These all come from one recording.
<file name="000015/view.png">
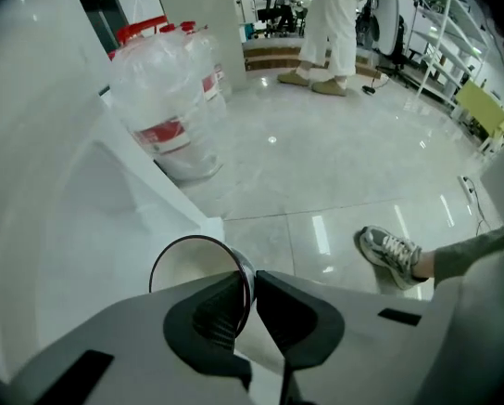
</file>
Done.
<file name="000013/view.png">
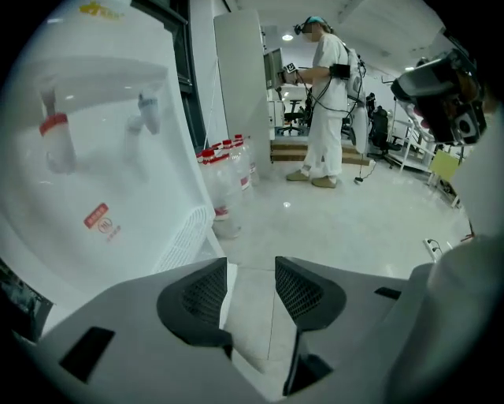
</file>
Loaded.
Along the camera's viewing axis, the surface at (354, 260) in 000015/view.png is 34.2 centimeters out.
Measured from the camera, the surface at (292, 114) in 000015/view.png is 70.8 centimeters away.
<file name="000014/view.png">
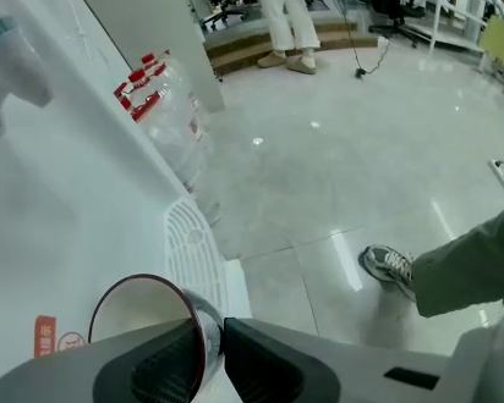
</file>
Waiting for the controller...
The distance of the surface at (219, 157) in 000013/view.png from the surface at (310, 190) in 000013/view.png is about 100.7 centimeters.
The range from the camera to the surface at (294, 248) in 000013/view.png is 66.4 centimeters.
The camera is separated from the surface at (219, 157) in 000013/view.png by 53.4 centimeters.
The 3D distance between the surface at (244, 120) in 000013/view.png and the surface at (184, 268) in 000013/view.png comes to 137.5 centimeters.
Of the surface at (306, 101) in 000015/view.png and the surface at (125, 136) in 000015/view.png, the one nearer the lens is the surface at (125, 136) in 000015/view.png.
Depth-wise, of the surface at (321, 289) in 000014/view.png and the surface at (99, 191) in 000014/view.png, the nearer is the surface at (99, 191) in 000014/view.png.
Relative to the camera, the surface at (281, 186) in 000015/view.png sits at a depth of 48.1 centimeters.
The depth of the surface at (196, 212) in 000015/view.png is 34.7 centimeters.
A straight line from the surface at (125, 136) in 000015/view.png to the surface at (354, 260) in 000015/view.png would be 56.7 centimeters long.
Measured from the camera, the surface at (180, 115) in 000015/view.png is 33.3 centimeters away.
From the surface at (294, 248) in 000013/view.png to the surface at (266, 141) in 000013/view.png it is 108.4 centimeters.
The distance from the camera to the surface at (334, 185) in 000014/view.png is 78.2 centimeters.
